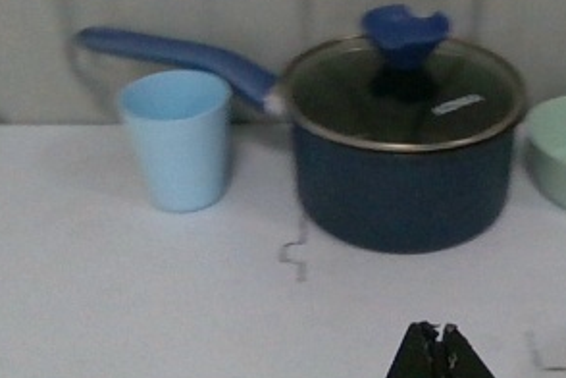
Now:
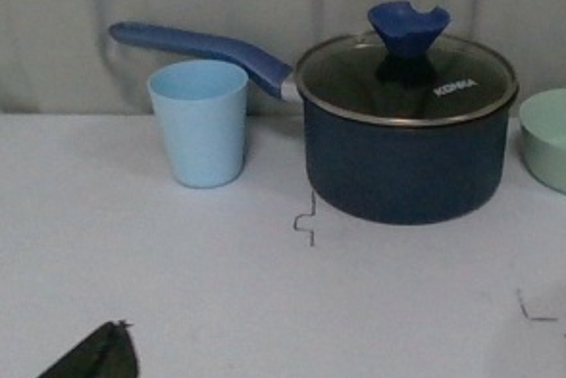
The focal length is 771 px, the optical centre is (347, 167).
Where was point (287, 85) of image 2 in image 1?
[273, 98]
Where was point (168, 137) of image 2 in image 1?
[141, 159]
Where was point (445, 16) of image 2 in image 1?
[445, 22]
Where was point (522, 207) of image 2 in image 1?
[532, 230]
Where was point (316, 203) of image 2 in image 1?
[307, 228]
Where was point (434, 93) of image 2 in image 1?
[432, 112]
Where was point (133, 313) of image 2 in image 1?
[103, 367]
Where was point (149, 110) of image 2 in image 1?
[123, 124]
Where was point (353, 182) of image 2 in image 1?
[345, 209]
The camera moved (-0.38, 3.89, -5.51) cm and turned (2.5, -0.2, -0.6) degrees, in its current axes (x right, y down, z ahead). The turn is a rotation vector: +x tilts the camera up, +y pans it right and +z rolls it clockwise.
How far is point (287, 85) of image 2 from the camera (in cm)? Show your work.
In image 1: (273, 98)
Lens distortion: small
Without the rotation = (273, 98) rotated by (-2.5, 0.2, 0.6) degrees = (276, 131)
Disparity in y = 131 - 85 = 46 px
Pixels from centre = 131 - 167 = -36 px
Depth = (focal length * move down - pixels from centre * move ahead) / disparity = (771 * 3.89 - (-36) * (-5.51)) / 46 = (2999.19 - 198.36) / 46 = 2800.83 / 46 = 60.9 cm
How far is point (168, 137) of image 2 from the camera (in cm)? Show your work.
In image 1: (141, 159)
Lens distortion: small
Without the rotation = (141, 159) rotated by (-2.5, 0.2, 0.6) degrees = (144, 190)
Disparity in y = 190 - 137 = 53 px
Pixels from centre = 190 - 167 = 23 px
Depth = (focal length * move down - pixels from centre * move ahead) / disparity = (771 * 3.89 - 23 * (-5.51)) / 53 = (2999.19 - (-126.73)) / 53 = 3125.92 / 53 = 59.0 cm
